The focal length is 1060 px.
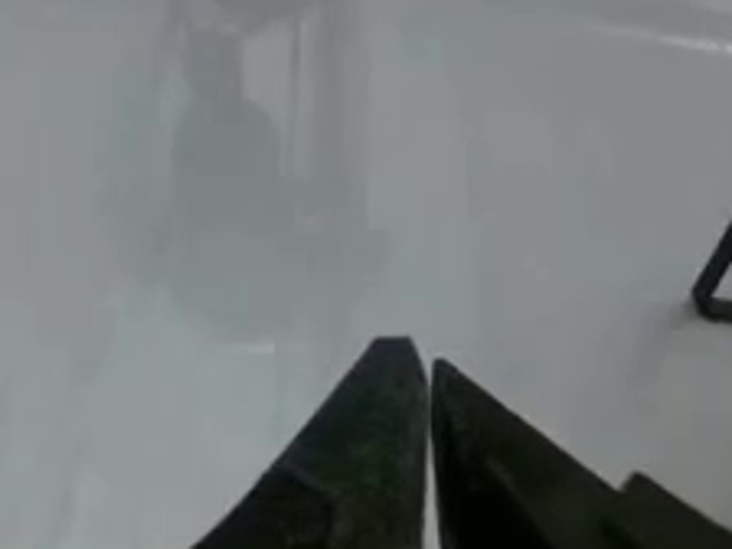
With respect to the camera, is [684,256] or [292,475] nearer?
[292,475]

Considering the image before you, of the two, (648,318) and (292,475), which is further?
(648,318)

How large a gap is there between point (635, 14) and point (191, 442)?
38.1 cm

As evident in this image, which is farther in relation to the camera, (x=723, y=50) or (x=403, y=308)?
(x=723, y=50)

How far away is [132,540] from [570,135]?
0.276 m

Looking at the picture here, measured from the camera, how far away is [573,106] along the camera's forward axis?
489 mm

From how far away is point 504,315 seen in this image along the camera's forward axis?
375 mm

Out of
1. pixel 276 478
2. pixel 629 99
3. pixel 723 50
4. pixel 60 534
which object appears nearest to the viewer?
pixel 276 478

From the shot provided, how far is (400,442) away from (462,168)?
35.6 cm

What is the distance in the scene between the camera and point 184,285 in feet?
1.135

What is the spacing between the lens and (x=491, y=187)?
1.400 ft

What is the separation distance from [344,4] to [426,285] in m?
0.185

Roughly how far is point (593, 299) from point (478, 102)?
117mm

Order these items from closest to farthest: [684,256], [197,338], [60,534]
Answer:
[60,534], [197,338], [684,256]

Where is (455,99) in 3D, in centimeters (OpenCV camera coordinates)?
(3.9, -7.7, 46.6)

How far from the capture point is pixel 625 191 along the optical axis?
1.473 feet

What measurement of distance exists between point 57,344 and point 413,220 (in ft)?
0.472

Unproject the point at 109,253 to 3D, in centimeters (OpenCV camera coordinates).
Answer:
(-8.5, -0.7, 34.8)

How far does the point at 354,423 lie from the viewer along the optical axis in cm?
8.5

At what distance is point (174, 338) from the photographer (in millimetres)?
329

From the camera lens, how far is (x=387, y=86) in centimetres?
46.1

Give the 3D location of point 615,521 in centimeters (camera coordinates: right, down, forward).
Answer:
(1.6, 1.6, 7.0)

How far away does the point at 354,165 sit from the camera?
0.415 meters
